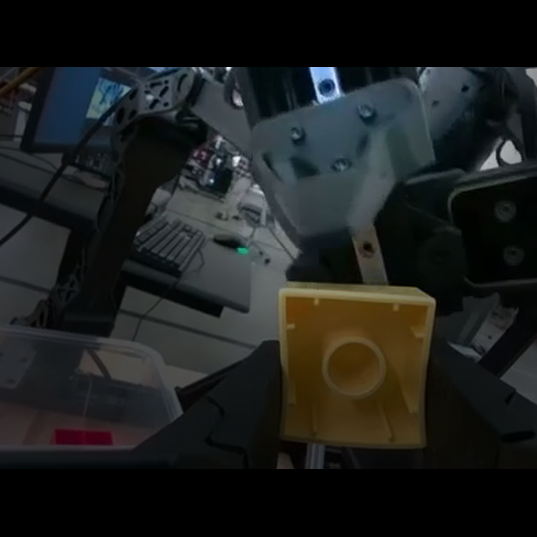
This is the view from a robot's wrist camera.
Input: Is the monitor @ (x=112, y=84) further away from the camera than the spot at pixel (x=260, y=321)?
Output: No
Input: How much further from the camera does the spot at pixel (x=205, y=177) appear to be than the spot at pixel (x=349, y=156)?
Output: 449.6 centimetres
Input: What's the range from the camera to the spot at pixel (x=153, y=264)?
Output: 105.2 centimetres
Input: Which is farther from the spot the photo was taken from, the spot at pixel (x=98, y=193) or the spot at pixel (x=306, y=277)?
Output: The spot at pixel (x=98, y=193)
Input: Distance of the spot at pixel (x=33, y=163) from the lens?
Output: 118.5 centimetres
